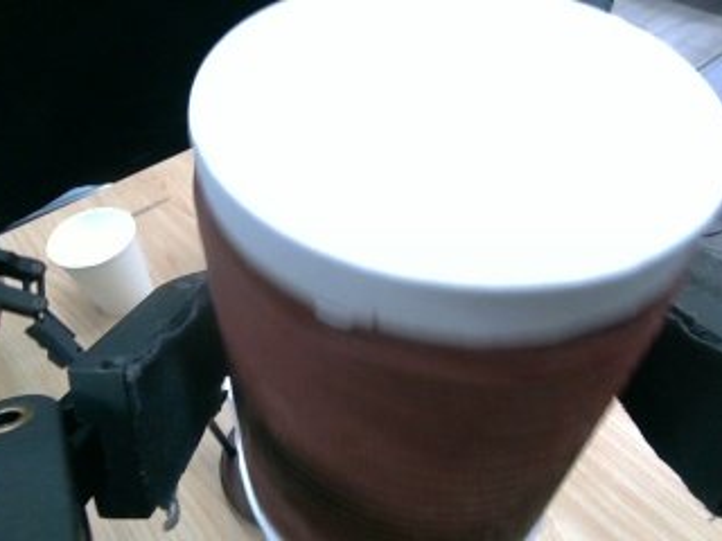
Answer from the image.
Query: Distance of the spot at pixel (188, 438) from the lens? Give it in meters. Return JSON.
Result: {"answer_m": 0.078}
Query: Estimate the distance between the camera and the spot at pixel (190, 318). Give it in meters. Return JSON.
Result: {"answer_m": 0.075}
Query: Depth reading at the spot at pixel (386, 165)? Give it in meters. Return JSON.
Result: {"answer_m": 0.061}
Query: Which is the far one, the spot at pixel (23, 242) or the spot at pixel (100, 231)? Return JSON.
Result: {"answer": "spot at pixel (23, 242)"}
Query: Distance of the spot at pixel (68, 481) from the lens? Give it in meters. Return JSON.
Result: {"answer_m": 0.052}
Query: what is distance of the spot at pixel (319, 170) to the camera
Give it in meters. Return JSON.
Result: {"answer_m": 0.061}
